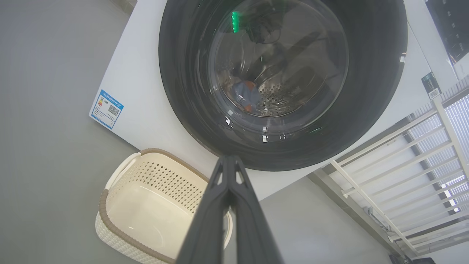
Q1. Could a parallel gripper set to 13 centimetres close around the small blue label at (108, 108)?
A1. yes

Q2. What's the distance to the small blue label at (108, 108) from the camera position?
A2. approximately 48.9 centimetres

